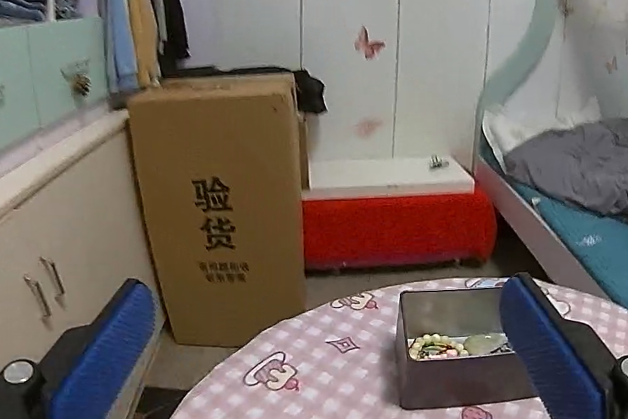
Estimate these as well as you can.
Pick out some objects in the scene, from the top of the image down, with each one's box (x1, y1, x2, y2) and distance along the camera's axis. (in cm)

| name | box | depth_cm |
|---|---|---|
| black garment | [163, 66, 327, 114] | 153.0 |
| large cardboard box | [128, 77, 305, 347] | 111.1 |
| white pillow | [482, 98, 601, 163] | 169.2 |
| red storage bench | [302, 186, 496, 270] | 160.2 |
| gray rectangular box | [395, 288, 536, 410] | 31.4 |

